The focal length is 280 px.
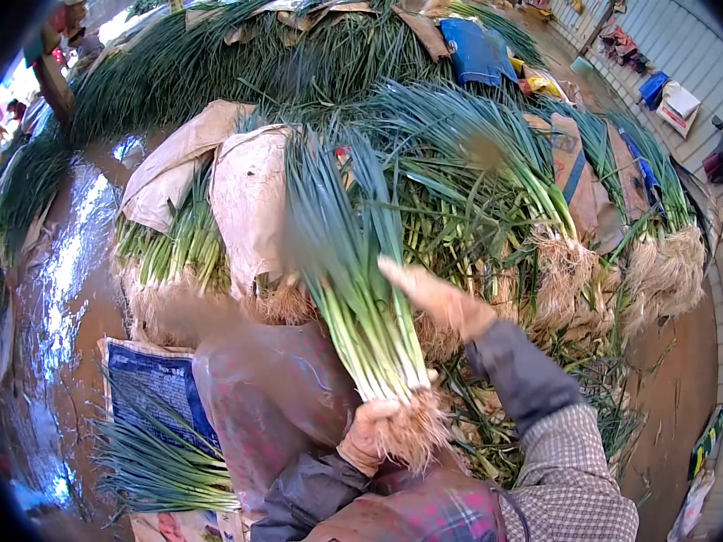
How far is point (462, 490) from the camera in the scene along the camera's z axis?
0.704ft

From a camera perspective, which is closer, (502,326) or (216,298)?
(502,326)

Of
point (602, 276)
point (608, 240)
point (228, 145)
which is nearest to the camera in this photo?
point (608, 240)

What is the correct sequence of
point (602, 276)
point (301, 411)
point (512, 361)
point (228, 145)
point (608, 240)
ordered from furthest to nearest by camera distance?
point (228, 145)
point (602, 276)
point (608, 240)
point (301, 411)
point (512, 361)

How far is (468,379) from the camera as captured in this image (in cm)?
73.1

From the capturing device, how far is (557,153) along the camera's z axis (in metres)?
0.60

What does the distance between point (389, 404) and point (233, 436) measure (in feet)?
0.72

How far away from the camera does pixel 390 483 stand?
328mm

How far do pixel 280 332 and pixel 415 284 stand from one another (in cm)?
20.6

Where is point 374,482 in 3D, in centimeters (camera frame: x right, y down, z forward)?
(1.5, 32.6, 34.0)

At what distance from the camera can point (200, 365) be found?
32.8cm

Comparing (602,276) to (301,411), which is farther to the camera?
(602,276)

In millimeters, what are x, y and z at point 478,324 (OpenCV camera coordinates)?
(157, 72, 348)

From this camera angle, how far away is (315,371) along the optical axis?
1.235 ft

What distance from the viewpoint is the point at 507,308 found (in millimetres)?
516

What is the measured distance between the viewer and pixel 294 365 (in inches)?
14.20

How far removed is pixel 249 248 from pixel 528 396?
0.54m

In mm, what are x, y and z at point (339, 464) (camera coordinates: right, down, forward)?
(-35, 263, 312)

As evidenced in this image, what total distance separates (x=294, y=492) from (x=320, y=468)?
58mm

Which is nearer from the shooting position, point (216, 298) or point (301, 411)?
point (301, 411)

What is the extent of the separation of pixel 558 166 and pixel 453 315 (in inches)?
22.90

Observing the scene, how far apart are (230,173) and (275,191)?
166 millimetres

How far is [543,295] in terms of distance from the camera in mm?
490
